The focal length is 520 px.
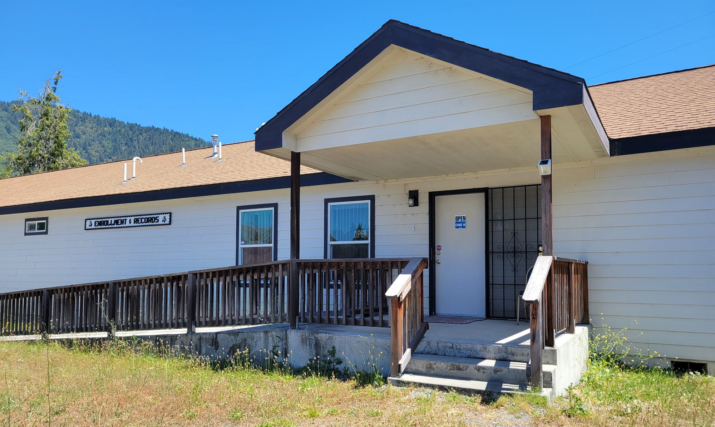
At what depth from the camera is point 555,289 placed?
18.5 ft

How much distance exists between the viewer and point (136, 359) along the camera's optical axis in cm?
749

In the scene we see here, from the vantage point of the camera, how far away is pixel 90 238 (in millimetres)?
13031

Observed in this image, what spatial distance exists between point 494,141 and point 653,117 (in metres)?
2.85

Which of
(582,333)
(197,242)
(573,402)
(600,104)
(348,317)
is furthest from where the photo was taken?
(197,242)

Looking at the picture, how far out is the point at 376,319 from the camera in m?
7.45

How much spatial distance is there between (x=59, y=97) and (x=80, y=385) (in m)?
35.4

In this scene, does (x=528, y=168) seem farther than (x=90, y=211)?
No

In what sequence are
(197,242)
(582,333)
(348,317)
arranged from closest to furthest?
(582,333) < (348,317) < (197,242)

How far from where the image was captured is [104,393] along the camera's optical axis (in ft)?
18.8

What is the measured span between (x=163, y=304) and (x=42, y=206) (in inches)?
287

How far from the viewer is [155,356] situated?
25.8 feet

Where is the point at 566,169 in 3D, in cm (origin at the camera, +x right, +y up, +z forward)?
(304, 64, 762)

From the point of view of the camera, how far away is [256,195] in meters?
10.8

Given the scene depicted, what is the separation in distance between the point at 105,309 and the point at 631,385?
314 inches

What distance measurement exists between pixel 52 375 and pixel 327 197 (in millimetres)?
5227

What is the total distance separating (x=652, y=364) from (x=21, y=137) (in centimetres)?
4010

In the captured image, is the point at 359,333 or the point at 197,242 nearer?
the point at 359,333

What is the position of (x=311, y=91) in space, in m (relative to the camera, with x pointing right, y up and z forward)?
(-0.59, 1.55, 6.68)

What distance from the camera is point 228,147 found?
14.4 meters

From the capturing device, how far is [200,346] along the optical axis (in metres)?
7.75

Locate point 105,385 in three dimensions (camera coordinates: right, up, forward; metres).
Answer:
(-2.89, -1.98, 6.01)

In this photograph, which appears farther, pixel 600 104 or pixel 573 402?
pixel 600 104
